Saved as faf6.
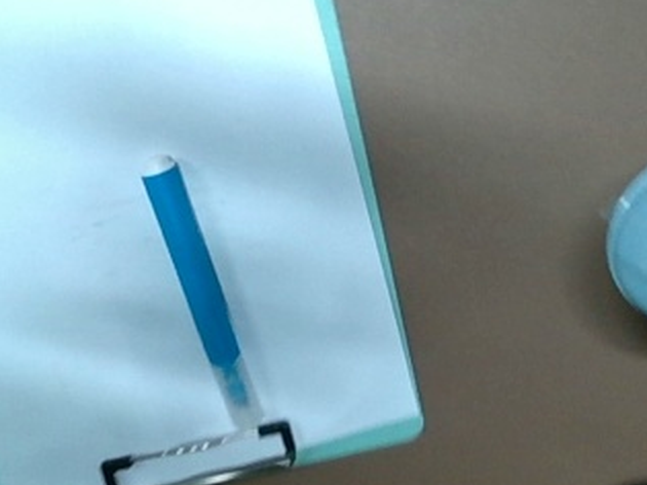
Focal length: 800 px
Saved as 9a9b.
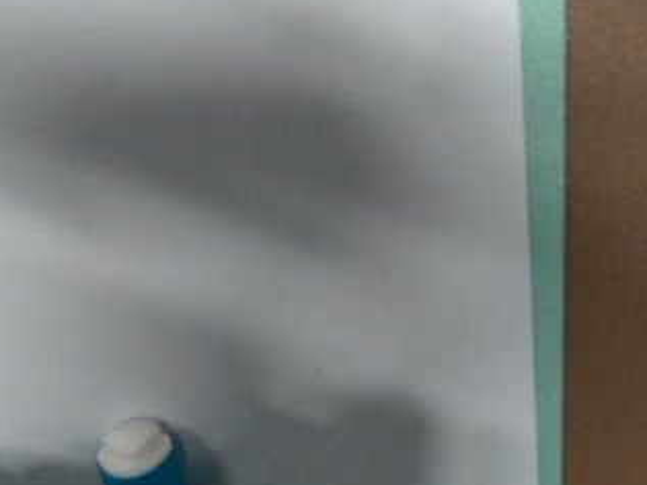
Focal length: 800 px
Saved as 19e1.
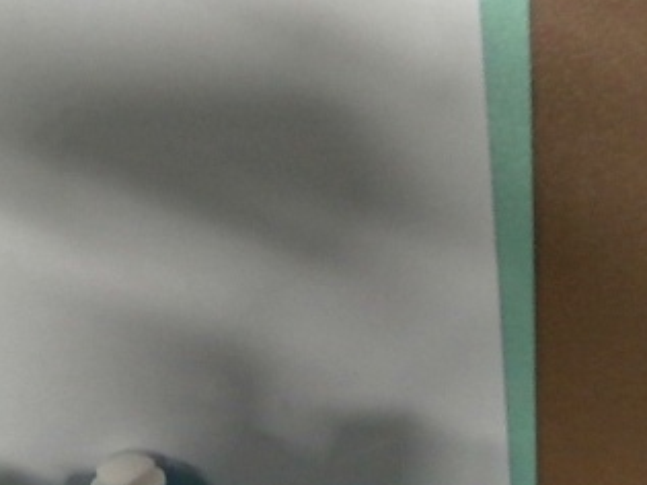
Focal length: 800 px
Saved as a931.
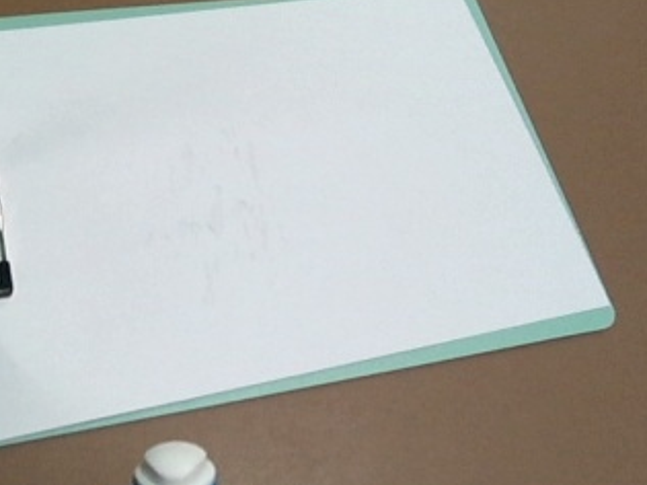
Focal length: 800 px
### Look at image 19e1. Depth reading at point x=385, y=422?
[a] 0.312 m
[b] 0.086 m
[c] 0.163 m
[c] 0.163 m

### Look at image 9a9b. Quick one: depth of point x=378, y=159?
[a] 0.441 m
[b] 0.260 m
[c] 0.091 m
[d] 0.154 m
[d] 0.154 m

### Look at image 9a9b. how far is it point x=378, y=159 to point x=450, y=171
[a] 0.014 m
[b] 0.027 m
[a] 0.014 m

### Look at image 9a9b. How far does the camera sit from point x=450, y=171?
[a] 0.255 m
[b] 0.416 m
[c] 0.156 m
[c] 0.156 m

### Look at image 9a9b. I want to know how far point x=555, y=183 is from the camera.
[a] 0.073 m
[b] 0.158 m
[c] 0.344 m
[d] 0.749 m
[b] 0.158 m

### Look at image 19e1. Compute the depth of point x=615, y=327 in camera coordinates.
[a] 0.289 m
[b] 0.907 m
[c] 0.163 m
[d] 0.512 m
[c] 0.163 m

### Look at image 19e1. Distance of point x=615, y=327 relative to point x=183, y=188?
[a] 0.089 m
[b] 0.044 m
[a] 0.089 m

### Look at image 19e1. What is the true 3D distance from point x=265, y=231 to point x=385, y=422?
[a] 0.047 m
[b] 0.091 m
[a] 0.047 m

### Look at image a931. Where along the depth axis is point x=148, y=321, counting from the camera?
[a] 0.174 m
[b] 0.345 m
[b] 0.345 m

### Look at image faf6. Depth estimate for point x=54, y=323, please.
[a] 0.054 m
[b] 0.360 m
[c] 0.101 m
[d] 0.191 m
[b] 0.360 m

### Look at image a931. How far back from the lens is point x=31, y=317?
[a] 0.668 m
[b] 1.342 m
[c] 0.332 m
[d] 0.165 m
[c] 0.332 m

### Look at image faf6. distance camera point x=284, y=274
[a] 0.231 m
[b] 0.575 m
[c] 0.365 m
[c] 0.365 m

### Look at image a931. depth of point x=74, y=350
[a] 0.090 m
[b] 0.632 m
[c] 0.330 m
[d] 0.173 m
[c] 0.330 m

